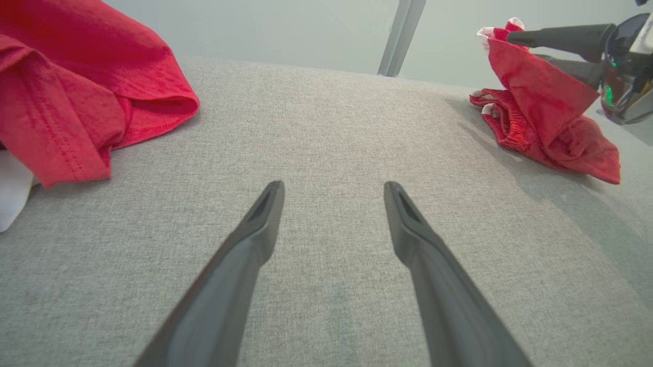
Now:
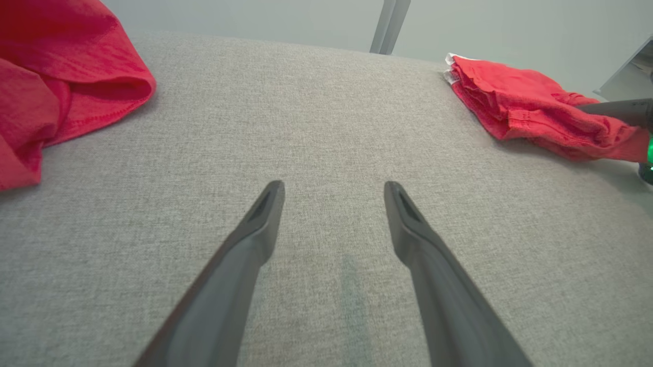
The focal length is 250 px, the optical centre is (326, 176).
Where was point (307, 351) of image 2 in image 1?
[323, 311]
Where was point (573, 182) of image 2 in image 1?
[558, 190]
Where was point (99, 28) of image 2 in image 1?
[156, 56]
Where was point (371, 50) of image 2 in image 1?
[379, 72]
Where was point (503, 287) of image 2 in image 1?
[487, 272]
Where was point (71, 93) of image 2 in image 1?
[132, 108]
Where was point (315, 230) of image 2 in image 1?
[329, 220]
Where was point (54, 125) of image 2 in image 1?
[122, 133]
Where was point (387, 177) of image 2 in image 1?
[389, 180]
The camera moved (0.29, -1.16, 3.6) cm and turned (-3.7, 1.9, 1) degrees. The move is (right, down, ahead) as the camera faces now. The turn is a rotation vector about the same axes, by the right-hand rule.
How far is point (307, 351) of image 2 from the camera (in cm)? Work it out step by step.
In image 1: (323, 311)
Lens distortion: small
With the camera's turn undone = (323, 311) rotated by (3.7, -1.9, -1) degrees = (317, 291)
Disparity in y = 291 - 351 = -60 px
Pixels from centre = 291 - 176 = 115 px
Depth = (focal length * move down - pixels from centre * move ahead) / disparity = (250 * (-1.16) - 115 * 3.6) / (-60) = (-290 - 414) / (-60) = -704 / (-60) = 11.7 cm
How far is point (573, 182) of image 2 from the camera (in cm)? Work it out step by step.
In image 1: (558, 190)
Lens distortion: too large to triangulate
Depth ≈ 22.4 cm
